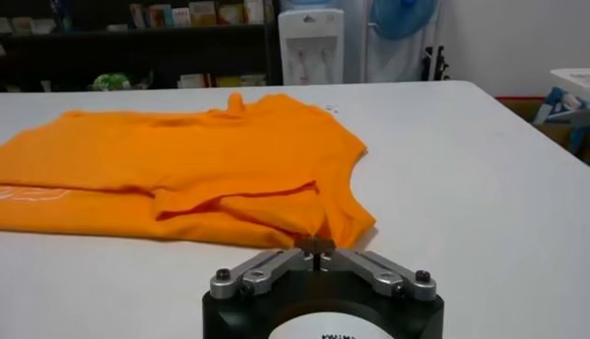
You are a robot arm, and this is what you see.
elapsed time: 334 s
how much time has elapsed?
334 seconds have elapsed.
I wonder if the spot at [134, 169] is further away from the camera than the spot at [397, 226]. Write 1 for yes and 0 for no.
1
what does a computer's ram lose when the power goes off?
the data stored in it
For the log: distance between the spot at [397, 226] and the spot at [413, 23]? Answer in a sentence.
My estimate is 1290 mm.
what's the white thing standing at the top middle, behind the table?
it looks like a water dispenser.
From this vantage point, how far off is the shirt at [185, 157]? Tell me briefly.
Close to 394 mm.
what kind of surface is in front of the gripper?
it's a smooth white tabletop.
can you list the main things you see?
orange garment, white table, gripper, water dispenser, fan, shelves with books
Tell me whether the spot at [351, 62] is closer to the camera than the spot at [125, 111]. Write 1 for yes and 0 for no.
0
